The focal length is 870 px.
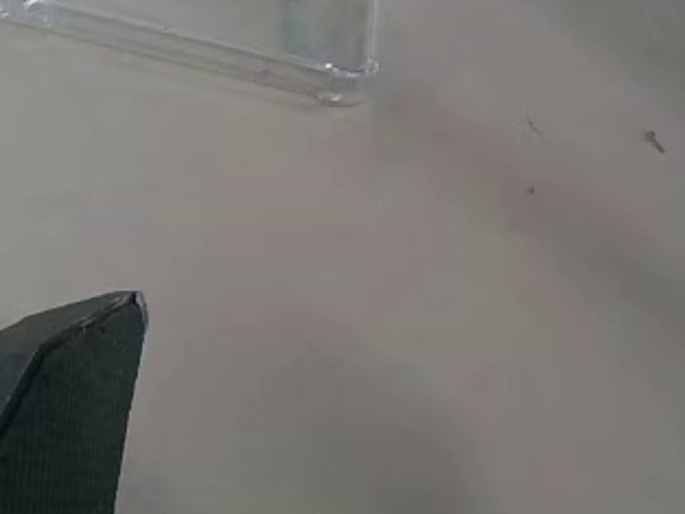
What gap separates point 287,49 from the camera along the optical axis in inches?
7.99

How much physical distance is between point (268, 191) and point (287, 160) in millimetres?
10

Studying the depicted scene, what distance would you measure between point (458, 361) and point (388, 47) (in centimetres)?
9.1

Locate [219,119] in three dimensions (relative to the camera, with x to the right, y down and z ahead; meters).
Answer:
(-0.026, -0.029, 0.183)

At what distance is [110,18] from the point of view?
0.192 metres

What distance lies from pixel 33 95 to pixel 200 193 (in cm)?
3.9

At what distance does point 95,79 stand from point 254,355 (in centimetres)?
7.3

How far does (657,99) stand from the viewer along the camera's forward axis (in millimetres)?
239

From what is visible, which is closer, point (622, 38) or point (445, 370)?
point (445, 370)

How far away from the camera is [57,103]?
0.172 m

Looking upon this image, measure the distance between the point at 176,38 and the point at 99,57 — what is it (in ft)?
0.062

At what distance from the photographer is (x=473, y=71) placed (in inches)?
8.63

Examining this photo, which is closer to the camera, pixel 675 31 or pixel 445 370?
pixel 445 370

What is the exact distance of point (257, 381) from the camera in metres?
0.141

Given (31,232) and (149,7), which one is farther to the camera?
(149,7)

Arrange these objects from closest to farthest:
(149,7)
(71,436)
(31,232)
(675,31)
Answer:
(71,436)
(31,232)
(149,7)
(675,31)

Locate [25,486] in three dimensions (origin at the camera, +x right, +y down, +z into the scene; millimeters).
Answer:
(-25, 18, 68)

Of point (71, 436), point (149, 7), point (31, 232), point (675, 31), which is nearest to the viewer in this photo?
point (71, 436)

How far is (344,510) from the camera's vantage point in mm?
133

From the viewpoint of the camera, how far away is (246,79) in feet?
0.633

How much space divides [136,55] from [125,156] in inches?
1.19

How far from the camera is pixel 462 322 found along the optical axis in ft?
0.545

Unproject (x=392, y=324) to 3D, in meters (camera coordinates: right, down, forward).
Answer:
(0.009, 0.013, 0.160)
